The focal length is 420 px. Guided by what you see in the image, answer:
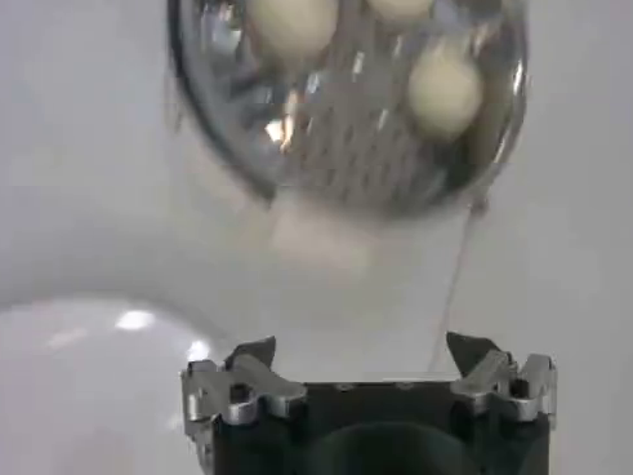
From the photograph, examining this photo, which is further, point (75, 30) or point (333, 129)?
point (75, 30)

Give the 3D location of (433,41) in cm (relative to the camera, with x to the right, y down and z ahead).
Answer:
(11.5, -19.2, 40.7)

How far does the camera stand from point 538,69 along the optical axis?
619mm

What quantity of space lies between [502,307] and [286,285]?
0.267 meters

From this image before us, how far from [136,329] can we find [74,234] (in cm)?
10.7

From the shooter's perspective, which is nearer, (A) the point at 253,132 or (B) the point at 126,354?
(A) the point at 253,132

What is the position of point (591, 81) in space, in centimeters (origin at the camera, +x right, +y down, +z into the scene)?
(36.1, -20.4, 52.7)

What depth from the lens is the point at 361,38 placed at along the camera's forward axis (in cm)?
37.7

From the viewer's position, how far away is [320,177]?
351mm

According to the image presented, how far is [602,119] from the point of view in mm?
495

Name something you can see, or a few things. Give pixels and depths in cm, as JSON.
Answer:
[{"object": "steamer", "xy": [206, 90], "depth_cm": 30.2}]

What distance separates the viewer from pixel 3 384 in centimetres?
37.6

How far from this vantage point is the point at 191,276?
45.1 centimetres

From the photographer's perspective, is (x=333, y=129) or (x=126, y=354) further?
(x=126, y=354)

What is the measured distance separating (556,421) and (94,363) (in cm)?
45.1

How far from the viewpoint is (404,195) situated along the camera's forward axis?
1.263 feet

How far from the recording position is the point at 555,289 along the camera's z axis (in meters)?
0.456

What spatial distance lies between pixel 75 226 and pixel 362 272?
317 millimetres
